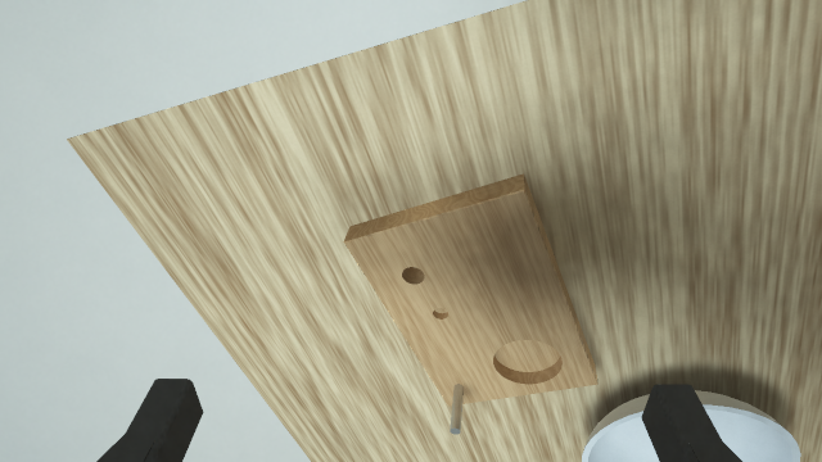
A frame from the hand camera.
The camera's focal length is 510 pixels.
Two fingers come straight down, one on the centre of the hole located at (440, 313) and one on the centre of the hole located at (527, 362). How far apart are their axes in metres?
0.05

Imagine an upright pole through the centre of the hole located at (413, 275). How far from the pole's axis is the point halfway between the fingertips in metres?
0.03

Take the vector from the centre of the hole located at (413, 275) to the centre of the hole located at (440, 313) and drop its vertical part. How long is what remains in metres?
0.02

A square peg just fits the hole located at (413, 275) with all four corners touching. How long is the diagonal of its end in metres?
0.01

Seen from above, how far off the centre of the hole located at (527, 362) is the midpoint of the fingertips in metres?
0.08

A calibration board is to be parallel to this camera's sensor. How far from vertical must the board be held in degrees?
52

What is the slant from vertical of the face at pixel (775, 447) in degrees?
33

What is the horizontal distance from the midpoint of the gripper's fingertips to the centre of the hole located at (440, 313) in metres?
0.05

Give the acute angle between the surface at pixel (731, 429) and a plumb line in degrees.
77

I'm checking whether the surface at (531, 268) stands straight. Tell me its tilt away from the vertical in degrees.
90

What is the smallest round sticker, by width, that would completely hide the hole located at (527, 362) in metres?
0.03

